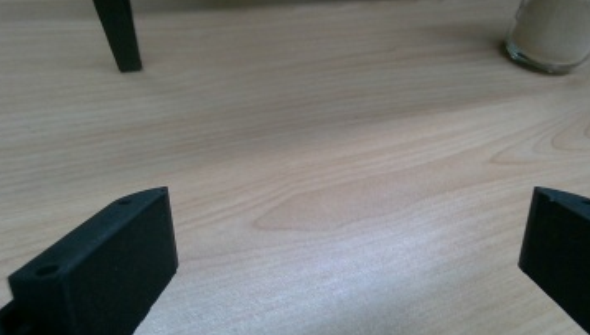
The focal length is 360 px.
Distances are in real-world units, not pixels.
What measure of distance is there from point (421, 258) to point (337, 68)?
0.463ft

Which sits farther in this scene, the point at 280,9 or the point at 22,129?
the point at 280,9

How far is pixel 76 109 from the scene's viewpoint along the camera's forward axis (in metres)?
0.179

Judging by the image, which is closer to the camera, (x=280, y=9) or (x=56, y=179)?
(x=56, y=179)

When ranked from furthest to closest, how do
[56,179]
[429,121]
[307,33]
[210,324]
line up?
1. [307,33]
2. [429,121]
3. [56,179]
4. [210,324]

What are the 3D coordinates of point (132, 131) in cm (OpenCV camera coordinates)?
(-7.5, -1.7, 17.0)

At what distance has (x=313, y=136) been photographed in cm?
17.8

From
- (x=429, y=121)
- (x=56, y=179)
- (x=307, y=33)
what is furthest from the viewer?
(x=307, y=33)

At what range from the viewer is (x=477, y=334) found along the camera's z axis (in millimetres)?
109

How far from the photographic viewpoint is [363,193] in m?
0.151

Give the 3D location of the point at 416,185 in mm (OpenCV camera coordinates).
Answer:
(54, 8, 158)

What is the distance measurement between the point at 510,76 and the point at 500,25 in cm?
10.0

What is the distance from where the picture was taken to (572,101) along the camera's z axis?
21.9cm

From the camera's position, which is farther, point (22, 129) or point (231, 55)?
point (231, 55)

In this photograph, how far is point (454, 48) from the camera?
0.873 ft

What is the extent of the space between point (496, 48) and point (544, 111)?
86 mm

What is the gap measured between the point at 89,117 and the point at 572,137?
252mm

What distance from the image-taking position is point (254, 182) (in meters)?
0.152

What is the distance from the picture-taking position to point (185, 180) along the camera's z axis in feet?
0.492

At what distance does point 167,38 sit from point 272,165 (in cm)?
13.7

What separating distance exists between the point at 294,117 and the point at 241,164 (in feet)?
0.145

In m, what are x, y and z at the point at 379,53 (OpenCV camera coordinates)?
(0.060, -0.079, 0.250)

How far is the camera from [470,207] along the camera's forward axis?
15.0 centimetres
